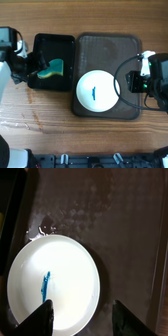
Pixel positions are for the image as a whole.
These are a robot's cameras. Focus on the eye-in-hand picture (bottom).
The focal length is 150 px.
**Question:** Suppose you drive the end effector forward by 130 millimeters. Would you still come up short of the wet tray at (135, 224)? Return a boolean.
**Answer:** true

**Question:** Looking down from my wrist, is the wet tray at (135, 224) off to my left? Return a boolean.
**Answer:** false

